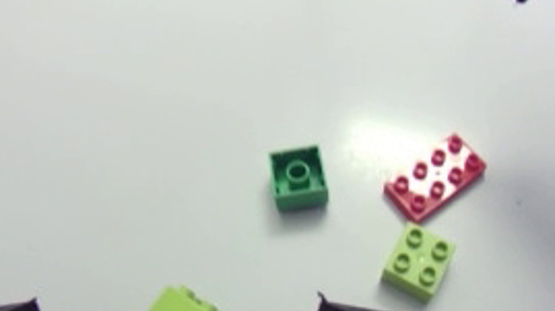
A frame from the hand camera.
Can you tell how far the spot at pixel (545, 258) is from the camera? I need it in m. Somewhere near 0.247 m.
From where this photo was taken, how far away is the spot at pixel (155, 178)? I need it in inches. Depth: 12.2 in.
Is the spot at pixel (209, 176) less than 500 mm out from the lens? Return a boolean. True
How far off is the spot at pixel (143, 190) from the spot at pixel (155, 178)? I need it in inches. I get 0.5 in.
